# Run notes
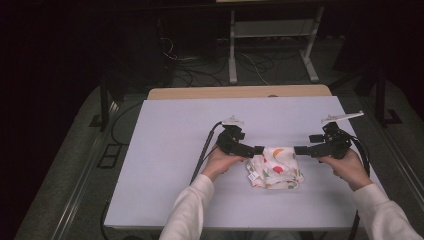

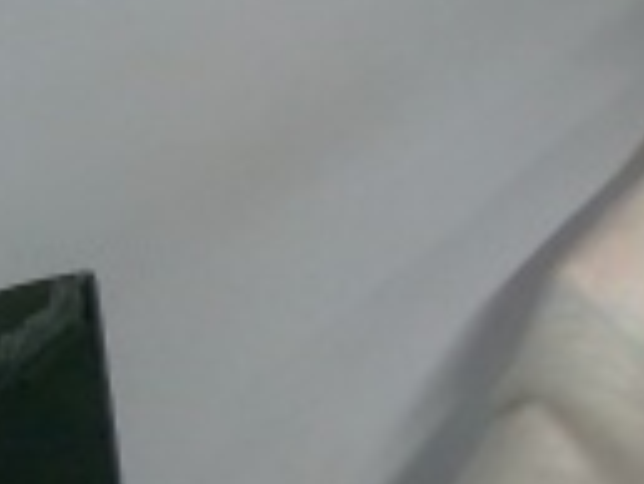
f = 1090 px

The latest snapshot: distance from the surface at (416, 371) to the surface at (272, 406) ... 2.4cm
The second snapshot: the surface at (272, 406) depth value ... 16.8cm
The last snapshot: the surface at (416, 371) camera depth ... 17.6cm
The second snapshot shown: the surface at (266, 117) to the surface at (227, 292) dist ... 3.9cm
